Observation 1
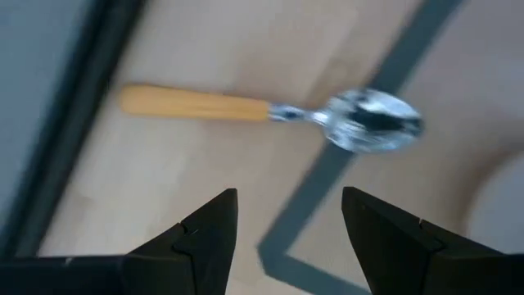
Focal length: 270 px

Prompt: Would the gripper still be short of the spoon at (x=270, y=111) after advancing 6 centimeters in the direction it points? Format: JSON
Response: {"estimate": true}

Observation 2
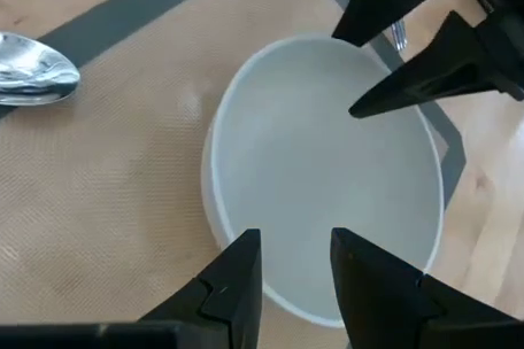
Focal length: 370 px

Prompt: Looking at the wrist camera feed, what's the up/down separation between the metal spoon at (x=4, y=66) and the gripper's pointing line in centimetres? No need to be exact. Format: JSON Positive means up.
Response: {"up_cm": 4}

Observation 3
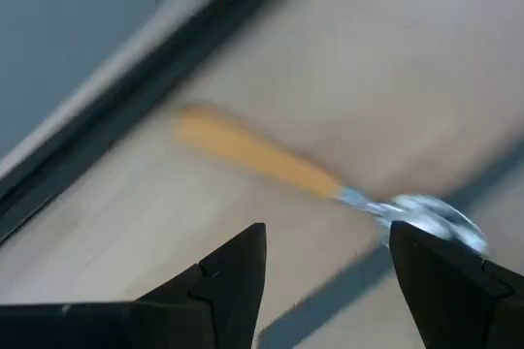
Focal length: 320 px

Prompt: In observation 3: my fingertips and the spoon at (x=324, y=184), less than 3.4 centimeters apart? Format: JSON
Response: {"estimate": false}

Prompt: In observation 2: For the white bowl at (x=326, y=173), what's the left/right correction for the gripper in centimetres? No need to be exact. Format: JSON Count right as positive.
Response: {"right_cm": 3}

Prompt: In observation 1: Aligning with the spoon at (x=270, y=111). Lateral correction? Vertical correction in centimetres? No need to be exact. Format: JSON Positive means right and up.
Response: {"right_cm": -1, "up_cm": 2}

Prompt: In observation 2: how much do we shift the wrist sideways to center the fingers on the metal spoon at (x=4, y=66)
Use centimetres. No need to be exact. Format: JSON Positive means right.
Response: {"right_cm": -14}

